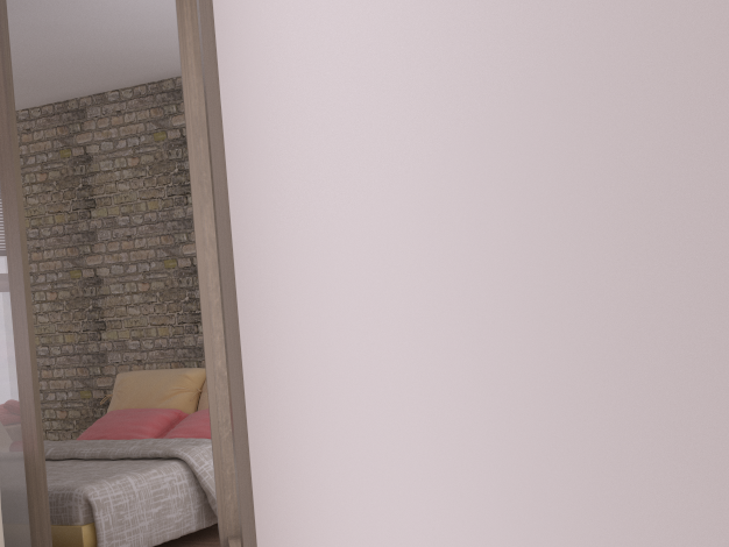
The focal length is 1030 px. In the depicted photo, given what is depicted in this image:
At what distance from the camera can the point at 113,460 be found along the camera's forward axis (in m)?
6.62

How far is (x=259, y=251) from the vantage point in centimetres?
162

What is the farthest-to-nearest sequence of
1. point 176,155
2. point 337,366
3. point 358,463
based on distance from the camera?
point 176,155 > point 337,366 > point 358,463

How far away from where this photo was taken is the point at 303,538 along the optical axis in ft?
4.25

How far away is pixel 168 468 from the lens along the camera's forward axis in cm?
615

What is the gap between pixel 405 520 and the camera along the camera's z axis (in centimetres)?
66

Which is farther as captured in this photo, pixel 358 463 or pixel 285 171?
pixel 285 171

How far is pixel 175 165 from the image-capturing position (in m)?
8.18

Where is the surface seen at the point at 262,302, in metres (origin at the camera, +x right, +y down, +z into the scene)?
(-0.16, 0.05, 1.62)

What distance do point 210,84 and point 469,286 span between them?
6.21 feet

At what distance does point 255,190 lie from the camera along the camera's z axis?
62.7 inches

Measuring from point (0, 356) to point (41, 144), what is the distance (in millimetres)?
4167

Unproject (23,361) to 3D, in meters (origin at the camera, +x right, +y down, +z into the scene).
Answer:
(-1.61, 0.42, 5.01)

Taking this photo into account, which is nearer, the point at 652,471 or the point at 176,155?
the point at 652,471

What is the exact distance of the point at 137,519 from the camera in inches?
229

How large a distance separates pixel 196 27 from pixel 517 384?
3.99 metres

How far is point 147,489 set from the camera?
5921 mm

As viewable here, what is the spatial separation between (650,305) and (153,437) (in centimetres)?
742

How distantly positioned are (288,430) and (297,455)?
0.09 metres

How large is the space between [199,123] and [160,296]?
427 cm

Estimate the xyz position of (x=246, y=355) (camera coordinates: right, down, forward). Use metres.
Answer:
(-0.24, 0.17, 2.11)

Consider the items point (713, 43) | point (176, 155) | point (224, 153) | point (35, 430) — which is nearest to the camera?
point (713, 43)

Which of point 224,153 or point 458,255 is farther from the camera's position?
point 224,153
